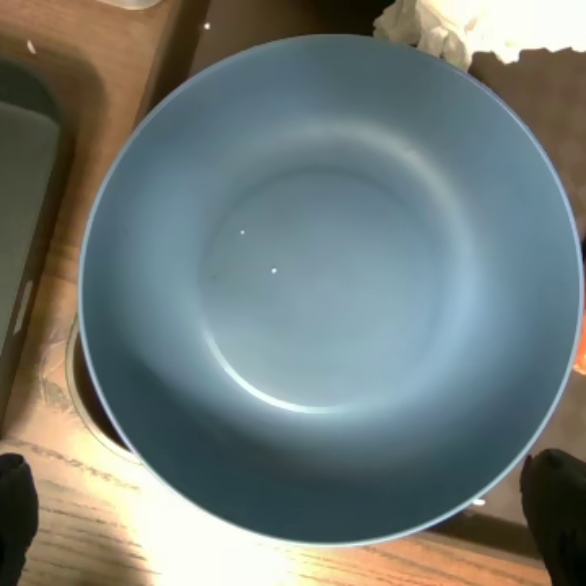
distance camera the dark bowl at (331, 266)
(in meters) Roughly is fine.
0.25
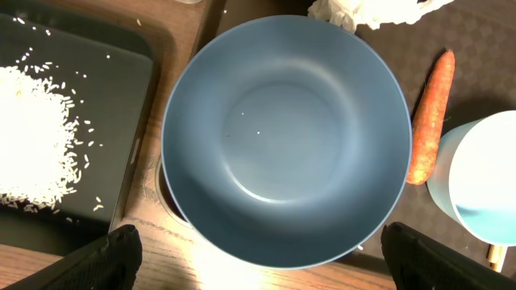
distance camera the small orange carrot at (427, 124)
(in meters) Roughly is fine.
0.24
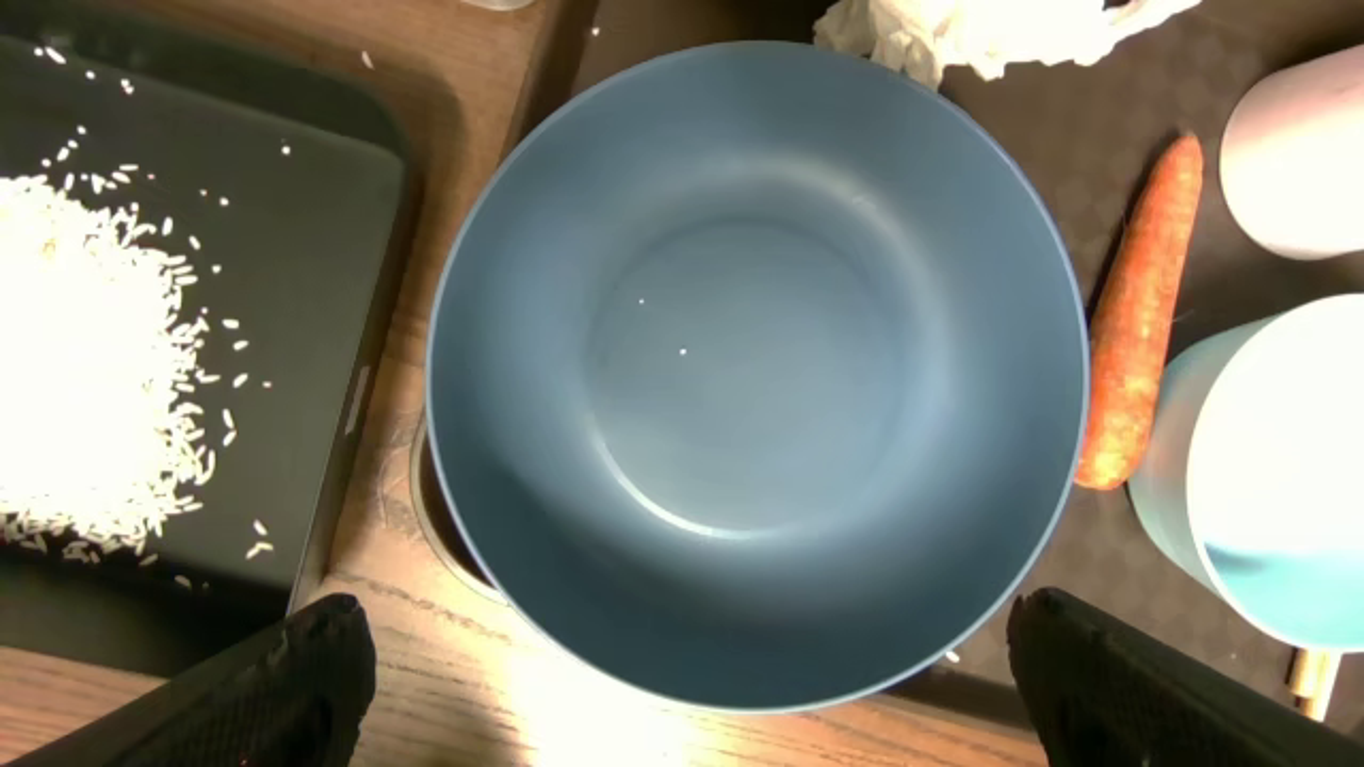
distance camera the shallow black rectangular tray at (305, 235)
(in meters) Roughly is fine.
0.24
